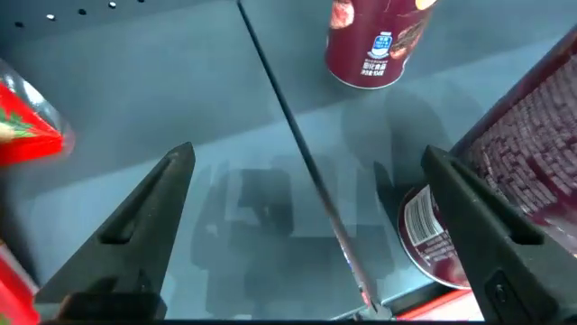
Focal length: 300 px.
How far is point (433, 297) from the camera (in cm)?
16.8
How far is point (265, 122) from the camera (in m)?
0.221
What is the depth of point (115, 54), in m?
0.252
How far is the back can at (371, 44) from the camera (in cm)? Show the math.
Actual size ≈ 6.3 cm
Opposite edges: (327, 44), (416, 44)
Size in the image = 416 - 327 = 89 px
Distance = focal length × actual size / size in the image = 300 × 6.3 / 89 = 21.2 cm
